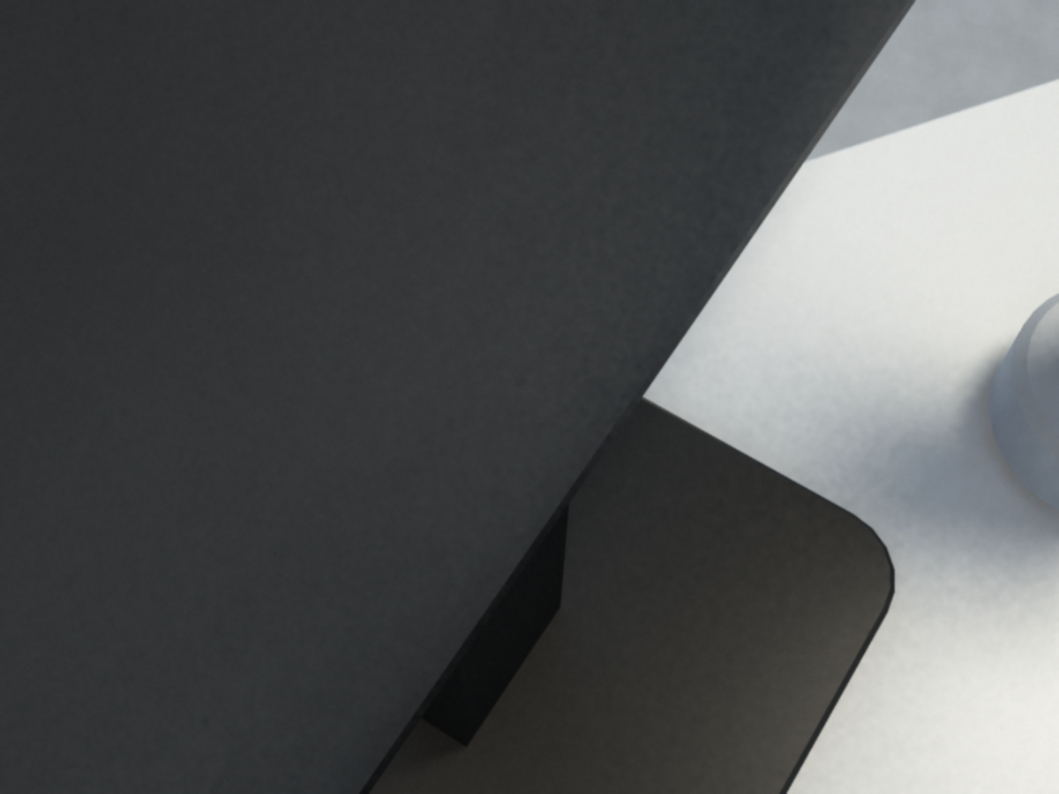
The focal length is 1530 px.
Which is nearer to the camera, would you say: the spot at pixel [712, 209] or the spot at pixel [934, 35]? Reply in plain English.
Measured from the camera, the closer of the spot at pixel [712, 209] and the spot at pixel [934, 35] is the spot at pixel [712, 209].
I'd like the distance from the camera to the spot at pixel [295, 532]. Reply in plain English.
In camera coordinates, the spot at pixel [295, 532] has a depth of 21.5 centimetres.
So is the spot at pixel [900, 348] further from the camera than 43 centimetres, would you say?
Yes
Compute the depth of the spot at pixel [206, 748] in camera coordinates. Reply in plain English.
The distance from the camera to the spot at pixel [206, 748] is 22.8 centimetres.
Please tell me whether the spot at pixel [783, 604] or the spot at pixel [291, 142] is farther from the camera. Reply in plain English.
Measured from the camera, the farther of the spot at pixel [783, 604] and the spot at pixel [291, 142] is the spot at pixel [783, 604].
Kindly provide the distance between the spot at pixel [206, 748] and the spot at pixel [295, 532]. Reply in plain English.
distance from the spot at pixel [206, 748] to the spot at pixel [295, 532] is roughly 3.9 centimetres
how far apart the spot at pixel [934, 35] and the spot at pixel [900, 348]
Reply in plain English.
The 3D distance between the spot at pixel [934, 35] and the spot at pixel [900, 348] comes to 125.4 centimetres.
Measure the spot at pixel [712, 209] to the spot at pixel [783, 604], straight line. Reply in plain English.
The 3D distance between the spot at pixel [712, 209] and the spot at pixel [783, 604] comes to 18.9 centimetres.
